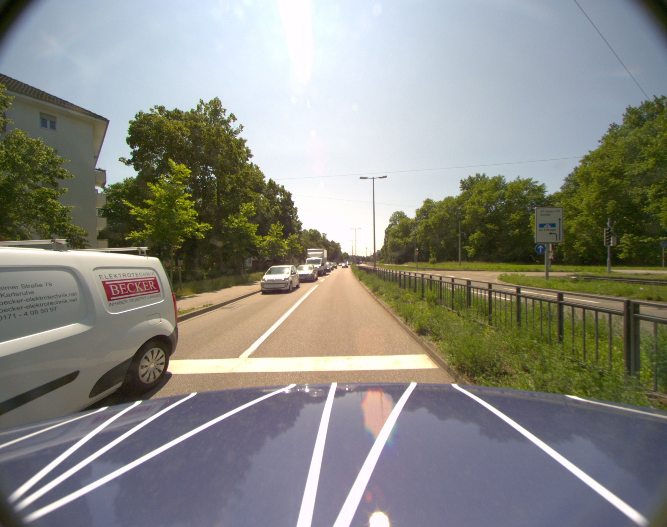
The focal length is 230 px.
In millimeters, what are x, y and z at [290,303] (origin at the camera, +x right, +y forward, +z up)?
(-1882, 9968, -1578)

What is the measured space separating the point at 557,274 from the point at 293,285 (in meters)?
25.9

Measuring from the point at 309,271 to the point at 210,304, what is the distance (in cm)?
1085

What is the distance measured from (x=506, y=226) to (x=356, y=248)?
37.3m

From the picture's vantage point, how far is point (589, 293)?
10449 mm

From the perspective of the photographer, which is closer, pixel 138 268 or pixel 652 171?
pixel 138 268

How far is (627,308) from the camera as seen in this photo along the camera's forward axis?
8176 millimetres

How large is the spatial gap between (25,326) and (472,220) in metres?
72.9

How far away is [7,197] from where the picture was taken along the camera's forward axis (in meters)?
9.52

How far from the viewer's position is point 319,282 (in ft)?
62.6

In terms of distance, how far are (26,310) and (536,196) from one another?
77.9 m

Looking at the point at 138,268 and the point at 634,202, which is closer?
the point at 138,268

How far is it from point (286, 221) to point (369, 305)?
38341 millimetres

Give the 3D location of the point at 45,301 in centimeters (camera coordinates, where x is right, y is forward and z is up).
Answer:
(-251, 203, -31)

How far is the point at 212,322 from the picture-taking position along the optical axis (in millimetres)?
7130

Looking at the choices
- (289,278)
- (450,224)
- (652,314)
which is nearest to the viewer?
(652,314)

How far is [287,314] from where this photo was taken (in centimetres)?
784

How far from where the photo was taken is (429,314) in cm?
642

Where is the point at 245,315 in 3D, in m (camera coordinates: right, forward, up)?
(-3.00, 7.89, -1.66)

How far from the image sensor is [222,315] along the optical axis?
318 inches

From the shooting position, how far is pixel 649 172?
3025cm

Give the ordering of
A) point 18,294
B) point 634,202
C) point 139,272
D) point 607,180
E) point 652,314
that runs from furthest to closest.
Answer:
1. point 607,180
2. point 634,202
3. point 652,314
4. point 139,272
5. point 18,294

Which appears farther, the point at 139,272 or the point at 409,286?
the point at 409,286
